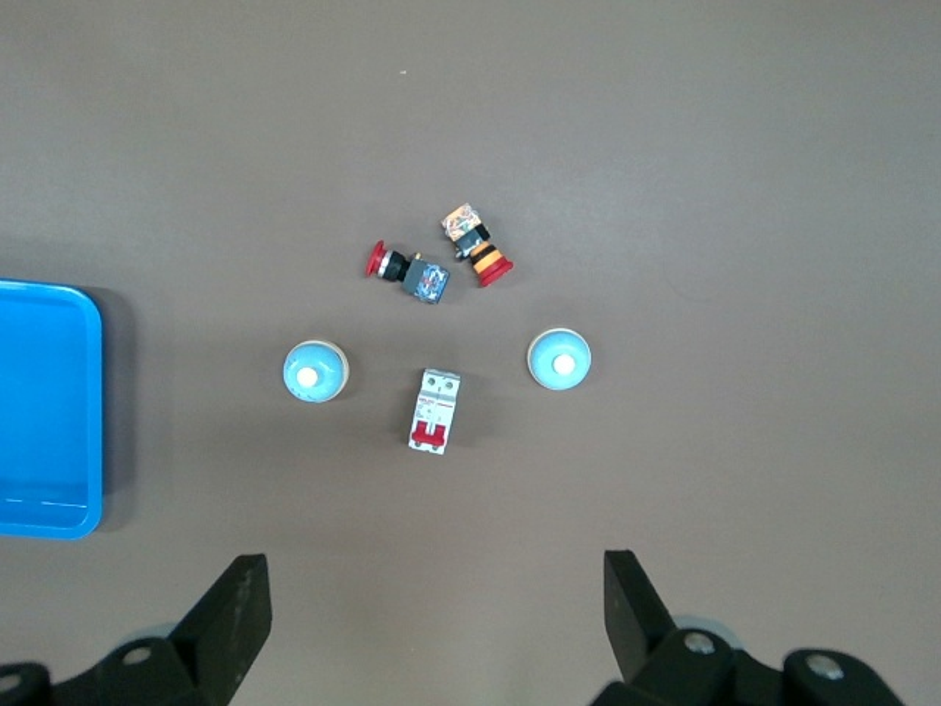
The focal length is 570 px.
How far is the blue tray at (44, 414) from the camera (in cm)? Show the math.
Actual span ≈ 26.0 cm
Opposite edges: (52, 286), (52, 537)
Apparent span = 537 - 286 = 251 px
Distance from the camera = focal length * actual span / apparent span = 570 * 26.0 / 251 = 59.0 cm
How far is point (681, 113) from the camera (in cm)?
55.4
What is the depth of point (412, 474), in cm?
61.0
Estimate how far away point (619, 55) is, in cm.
54.5
